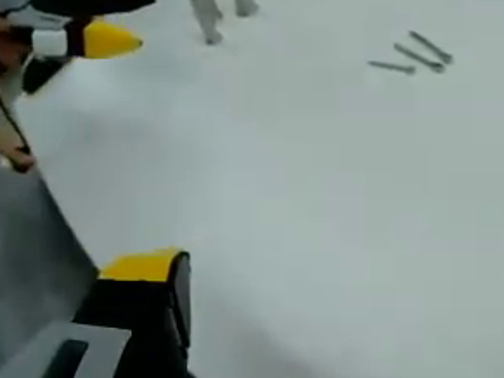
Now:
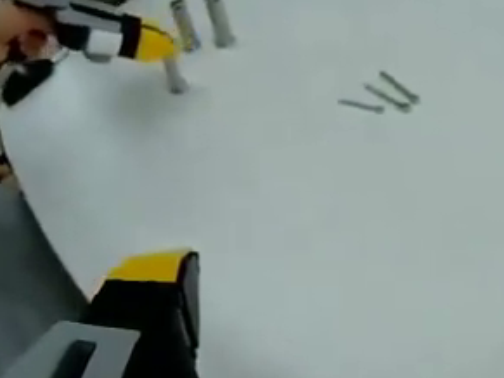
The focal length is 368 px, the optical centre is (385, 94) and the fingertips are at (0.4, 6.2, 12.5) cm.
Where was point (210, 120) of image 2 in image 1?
[234, 91]
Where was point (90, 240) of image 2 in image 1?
[112, 224]
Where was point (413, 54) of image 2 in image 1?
[440, 13]
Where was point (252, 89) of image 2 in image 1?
[276, 56]
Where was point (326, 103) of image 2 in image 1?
[353, 67]
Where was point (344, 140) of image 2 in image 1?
[373, 103]
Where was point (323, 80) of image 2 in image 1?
[348, 44]
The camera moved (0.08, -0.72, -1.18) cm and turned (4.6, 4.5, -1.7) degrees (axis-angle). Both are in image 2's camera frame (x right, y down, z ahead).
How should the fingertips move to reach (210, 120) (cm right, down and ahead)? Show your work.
Match in image 1: (234, 91)
Lens distortion: too large to triangulate
Depth ≈ 30.8 cm
Right of the camera ≈ -15.9 cm
Down from the camera ≈ 2.4 cm
From the fingertips = (right, down, depth) - fingertips = (-15.9, 2.4, 30.8) - (0.4, 6.2, 12.5) = (-16.3, -3.8, 18.3) cm
If I closed now, would that point be between the fingertips? no
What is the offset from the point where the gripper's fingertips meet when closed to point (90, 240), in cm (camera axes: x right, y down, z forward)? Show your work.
Match in image 1: (112, 224)
Lens distortion: too large to triangulate
Depth ≈ 20.3 cm
Right of the camera ≈ -23.2 cm
Down from the camera ≈ 11.5 cm
From the fingertips = (right, down, depth) - fingertips = (-23.2, 11.5, 20.3) - (0.4, 6.2, 12.5) = (-23.6, 5.3, 7.8) cm
If I closed now, would that point be between the fingertips? no
